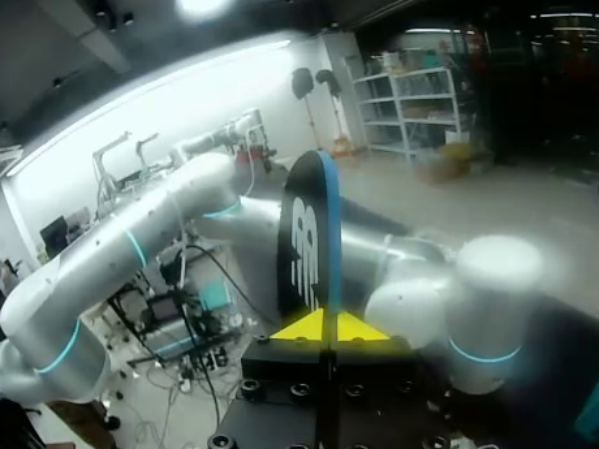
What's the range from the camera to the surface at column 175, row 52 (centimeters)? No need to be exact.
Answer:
The depth is 344cm.
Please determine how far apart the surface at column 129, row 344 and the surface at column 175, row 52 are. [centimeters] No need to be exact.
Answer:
Best guess: 407cm.
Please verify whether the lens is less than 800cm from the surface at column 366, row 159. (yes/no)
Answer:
yes
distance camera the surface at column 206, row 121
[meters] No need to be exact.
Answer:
The camera is 3.97m from the surface at column 206, row 121.
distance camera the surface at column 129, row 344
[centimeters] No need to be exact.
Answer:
Estimated at 210cm.
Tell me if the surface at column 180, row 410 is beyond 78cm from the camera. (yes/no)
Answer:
yes
